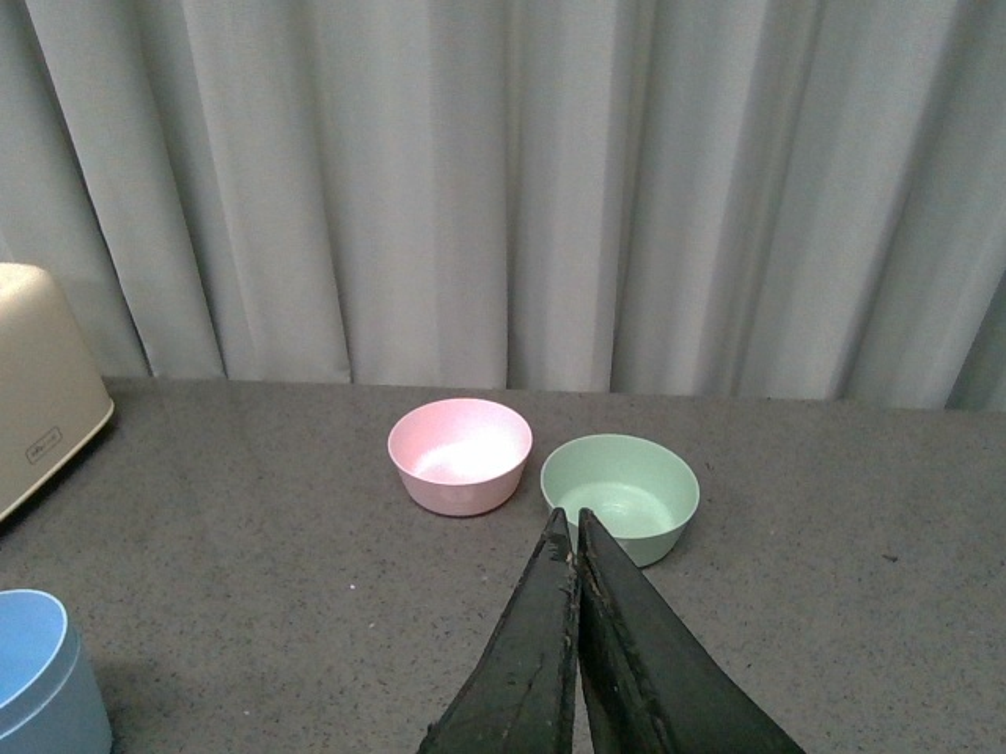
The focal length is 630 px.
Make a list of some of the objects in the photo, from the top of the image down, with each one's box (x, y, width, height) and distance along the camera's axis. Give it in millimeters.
beige toaster: [0, 264, 113, 256]; 543 mm
pink bowl: [388, 397, 145, 120]; 578 mm
green bowl: [541, 434, 158, 133]; 521 mm
blue cup: [0, 589, 112, 165]; 291 mm

